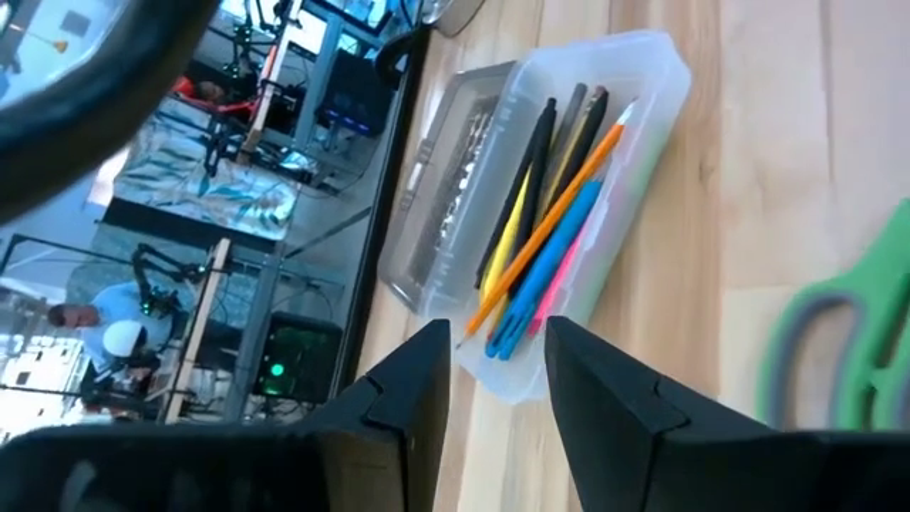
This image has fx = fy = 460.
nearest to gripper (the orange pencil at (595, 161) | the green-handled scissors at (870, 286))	The green-handled scissors.
